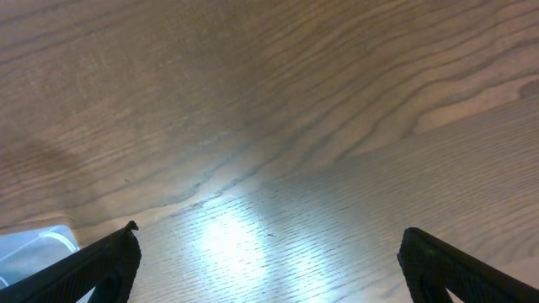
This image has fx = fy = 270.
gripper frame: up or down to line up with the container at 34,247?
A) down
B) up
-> A
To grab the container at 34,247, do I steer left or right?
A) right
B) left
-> B
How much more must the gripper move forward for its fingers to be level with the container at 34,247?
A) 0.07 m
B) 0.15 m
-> B
